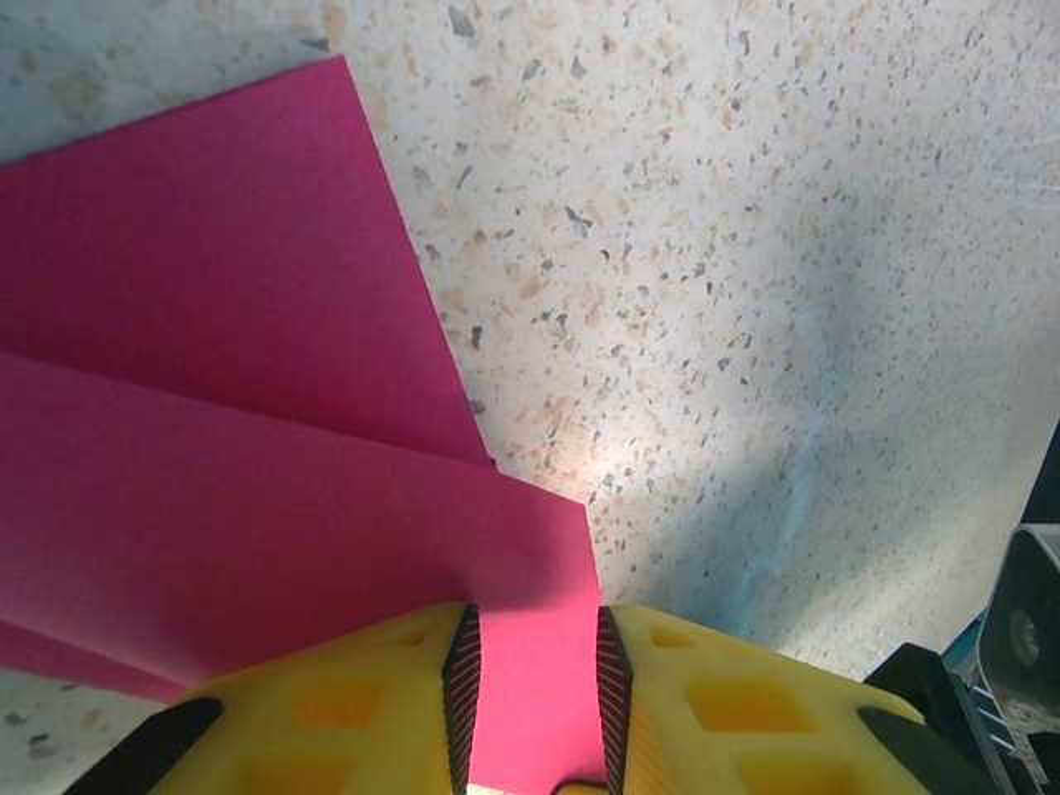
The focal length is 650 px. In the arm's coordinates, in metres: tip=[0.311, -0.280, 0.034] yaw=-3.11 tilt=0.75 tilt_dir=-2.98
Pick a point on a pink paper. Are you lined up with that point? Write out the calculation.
Pink paper: pixel (211, 249)
Going straight down, the gripper lands at: (458, 570)
Offset right in the image ≈ -0.027 m
Offset up in the image ≈ 0.055 m
Image right, in the arm's axes = (cos(yaw), sin(yaw)) = (cos(-3.11), sin(-3.11)) = (-1.000, -0.032)
Image up, in the arm's axes = (-sin(yaw), cos(yaw)) = (0.032, -1.000)
Move = offset right * image right + offset up * image up = -0.027 * (-1.000, -0.032) + 0.055 * (0.032, -1.000) = (0.029, -0.054) m
Goal = tip + move = (0.311, -0.280) + (0.029, -0.054) = (0.340, -0.334) m
Length of the move = sqrt(0.029^2 + (-0.054)^2) = 0.061 m
Lined up (within 0.02 m)? 0.061 >= 0.02, so no
